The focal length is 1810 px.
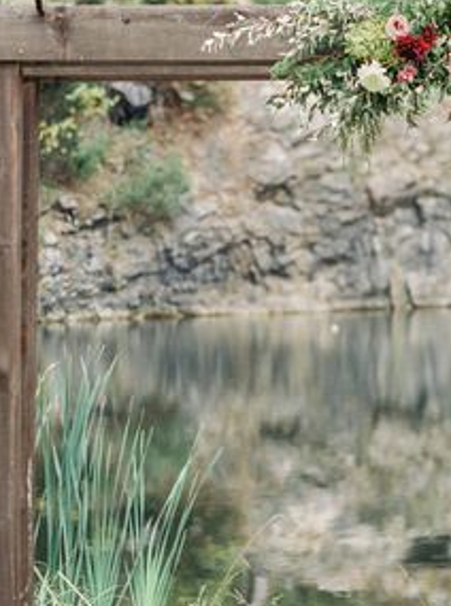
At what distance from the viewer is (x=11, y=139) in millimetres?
5426

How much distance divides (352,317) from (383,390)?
10.9m

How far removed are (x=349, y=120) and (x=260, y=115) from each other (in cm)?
2746

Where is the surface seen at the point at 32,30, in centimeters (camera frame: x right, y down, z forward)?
(-57, -81, 540)

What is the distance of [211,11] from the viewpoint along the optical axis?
5.38 metres

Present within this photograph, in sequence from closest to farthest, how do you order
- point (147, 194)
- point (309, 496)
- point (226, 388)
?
point (309, 496) < point (226, 388) < point (147, 194)

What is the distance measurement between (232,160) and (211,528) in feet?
66.7

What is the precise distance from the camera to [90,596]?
24.5 feet

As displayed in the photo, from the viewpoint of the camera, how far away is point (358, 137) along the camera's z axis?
553cm

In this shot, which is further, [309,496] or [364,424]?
[364,424]

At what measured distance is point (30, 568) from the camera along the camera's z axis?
5.57 meters

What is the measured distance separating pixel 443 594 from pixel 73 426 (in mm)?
3785

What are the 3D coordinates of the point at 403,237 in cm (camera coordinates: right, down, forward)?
(317, -118, 3217)

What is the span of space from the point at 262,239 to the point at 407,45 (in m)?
26.6

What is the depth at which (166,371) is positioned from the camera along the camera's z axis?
2128 cm

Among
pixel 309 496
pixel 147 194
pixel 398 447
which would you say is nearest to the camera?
pixel 309 496

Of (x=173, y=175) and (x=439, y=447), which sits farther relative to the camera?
(x=173, y=175)

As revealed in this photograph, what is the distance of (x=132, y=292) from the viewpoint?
1202 inches

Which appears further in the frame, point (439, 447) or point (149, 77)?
point (439, 447)

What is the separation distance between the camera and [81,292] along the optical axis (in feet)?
97.9

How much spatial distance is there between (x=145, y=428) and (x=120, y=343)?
26.6 feet

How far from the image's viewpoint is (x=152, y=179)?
3009 centimetres

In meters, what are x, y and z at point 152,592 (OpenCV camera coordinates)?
(-0.29, 1.15, 7.20)
